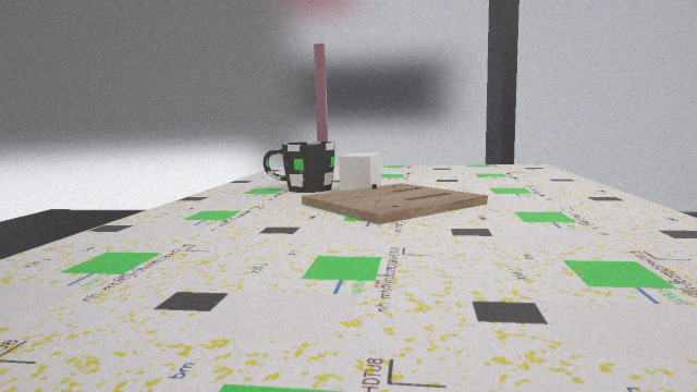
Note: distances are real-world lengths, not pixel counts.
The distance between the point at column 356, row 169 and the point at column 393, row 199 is 14.5 centimeters.
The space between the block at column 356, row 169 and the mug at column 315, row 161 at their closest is 1.8 centimeters.
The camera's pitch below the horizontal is 9 degrees.
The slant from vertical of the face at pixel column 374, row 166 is 0 degrees.
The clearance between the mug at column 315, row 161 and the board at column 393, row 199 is 7.4 centimeters.
